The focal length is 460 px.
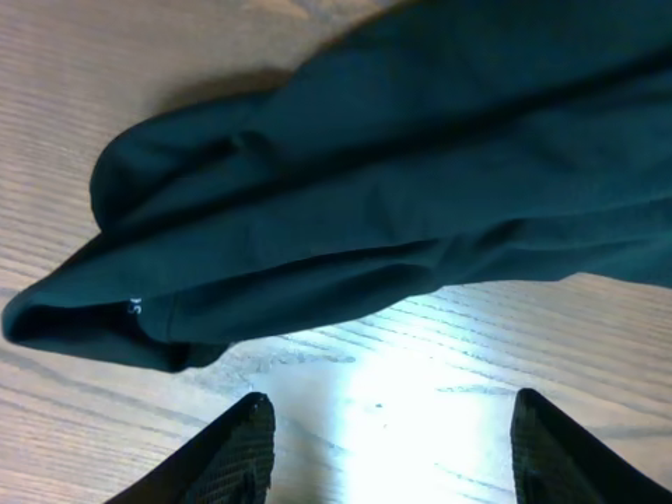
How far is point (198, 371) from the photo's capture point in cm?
30.0

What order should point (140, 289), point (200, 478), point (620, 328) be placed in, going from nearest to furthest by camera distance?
point (200, 478) → point (140, 289) → point (620, 328)

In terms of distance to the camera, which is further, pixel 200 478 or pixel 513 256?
pixel 513 256

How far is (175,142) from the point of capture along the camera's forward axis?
0.753ft

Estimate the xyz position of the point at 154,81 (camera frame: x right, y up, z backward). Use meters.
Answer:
(-0.095, 0.090, -0.250)

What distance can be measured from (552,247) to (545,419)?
0.160 meters

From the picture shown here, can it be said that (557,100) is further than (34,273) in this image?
No

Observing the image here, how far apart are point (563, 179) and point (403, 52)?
0.095 metres

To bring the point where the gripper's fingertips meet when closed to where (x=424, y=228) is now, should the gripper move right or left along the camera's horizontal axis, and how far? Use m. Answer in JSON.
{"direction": "right", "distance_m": 0.031}

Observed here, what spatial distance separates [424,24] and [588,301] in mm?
176

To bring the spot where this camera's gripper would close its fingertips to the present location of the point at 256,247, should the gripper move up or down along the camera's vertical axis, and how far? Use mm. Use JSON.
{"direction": "up", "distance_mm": 36}

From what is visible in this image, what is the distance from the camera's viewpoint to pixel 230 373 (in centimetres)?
29.7

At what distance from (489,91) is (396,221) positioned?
78 millimetres

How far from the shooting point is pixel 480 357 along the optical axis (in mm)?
269

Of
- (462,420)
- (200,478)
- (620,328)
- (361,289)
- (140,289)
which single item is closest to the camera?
(200,478)

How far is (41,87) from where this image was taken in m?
0.261

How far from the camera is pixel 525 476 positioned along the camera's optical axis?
0.083 metres

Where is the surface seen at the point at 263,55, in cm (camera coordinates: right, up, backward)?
(-3.6, 10.1, -23.8)

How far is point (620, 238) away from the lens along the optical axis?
207mm

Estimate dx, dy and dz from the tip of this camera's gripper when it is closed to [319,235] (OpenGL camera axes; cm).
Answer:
(-1.5, 4.1, -10.7)

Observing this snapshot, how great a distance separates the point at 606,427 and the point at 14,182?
15.21 inches

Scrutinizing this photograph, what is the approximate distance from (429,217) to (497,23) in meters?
0.098

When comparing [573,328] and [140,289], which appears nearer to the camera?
[140,289]

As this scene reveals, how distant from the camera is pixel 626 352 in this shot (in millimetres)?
254

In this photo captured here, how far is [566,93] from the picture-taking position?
203mm

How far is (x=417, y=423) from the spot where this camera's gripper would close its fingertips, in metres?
0.212

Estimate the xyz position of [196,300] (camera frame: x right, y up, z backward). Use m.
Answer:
(-0.061, -0.022, -0.209)
